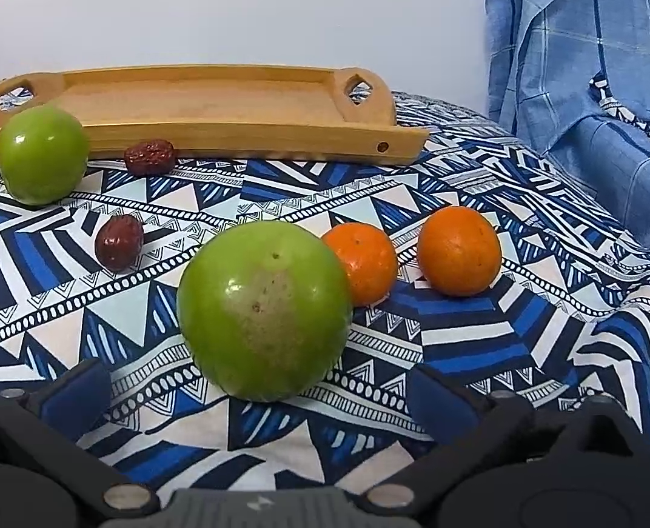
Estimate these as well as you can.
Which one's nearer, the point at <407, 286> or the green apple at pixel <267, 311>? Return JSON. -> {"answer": "green apple at pixel <267, 311>"}
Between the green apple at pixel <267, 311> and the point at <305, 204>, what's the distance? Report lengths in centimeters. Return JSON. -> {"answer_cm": 13.5}
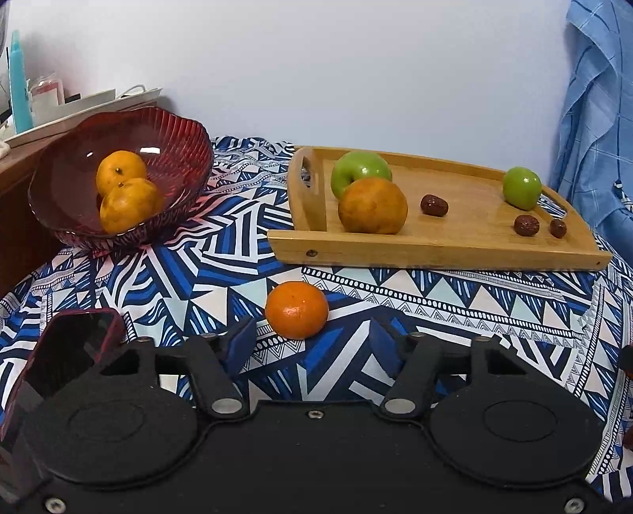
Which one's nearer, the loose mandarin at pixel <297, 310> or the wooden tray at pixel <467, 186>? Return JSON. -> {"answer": "loose mandarin"}
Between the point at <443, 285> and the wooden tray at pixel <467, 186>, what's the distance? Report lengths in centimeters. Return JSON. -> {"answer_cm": 23.2}
